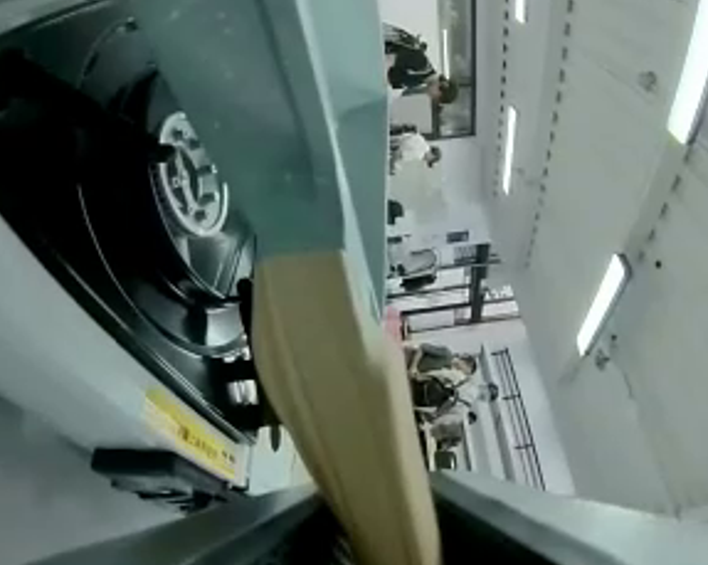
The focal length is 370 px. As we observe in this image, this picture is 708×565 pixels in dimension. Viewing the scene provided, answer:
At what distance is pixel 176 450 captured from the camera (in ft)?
0.529

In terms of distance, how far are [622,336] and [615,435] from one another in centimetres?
103.3

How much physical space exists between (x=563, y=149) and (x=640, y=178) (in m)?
1.303

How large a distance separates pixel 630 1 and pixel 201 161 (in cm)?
324.3

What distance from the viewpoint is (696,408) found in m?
1.858

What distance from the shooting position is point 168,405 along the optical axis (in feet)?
0.516

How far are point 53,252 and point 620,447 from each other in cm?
411.9

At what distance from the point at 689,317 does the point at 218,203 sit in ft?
9.534

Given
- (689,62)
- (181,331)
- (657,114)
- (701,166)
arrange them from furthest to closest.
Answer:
(657,114) > (701,166) > (689,62) > (181,331)

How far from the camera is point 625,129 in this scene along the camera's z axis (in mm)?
2346

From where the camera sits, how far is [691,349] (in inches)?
75.30

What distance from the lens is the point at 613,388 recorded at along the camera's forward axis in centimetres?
296.2

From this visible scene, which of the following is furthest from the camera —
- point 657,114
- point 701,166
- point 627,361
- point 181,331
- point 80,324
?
point 627,361

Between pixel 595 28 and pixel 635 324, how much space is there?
2.522 meters

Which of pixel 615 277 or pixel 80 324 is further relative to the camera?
pixel 615 277

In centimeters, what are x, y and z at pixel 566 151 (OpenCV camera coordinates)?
(217.3, -138.8, 339.1)

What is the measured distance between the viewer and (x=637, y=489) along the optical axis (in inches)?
99.11

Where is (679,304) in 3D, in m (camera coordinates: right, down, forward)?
(2.247, 0.136, 2.022)

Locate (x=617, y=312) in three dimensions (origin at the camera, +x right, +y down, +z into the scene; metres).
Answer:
(2.358, 0.252, 2.846)

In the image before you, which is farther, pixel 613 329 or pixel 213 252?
pixel 613 329

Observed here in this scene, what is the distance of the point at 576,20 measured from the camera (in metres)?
2.610

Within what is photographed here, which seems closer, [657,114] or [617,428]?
[657,114]

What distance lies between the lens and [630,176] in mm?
2415
